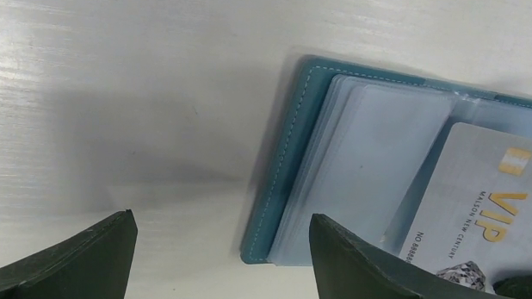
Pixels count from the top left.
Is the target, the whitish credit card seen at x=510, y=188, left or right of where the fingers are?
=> Right for the whitish credit card seen at x=510, y=188.
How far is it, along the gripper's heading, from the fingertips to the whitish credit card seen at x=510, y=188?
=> Something like 0.016 meters.
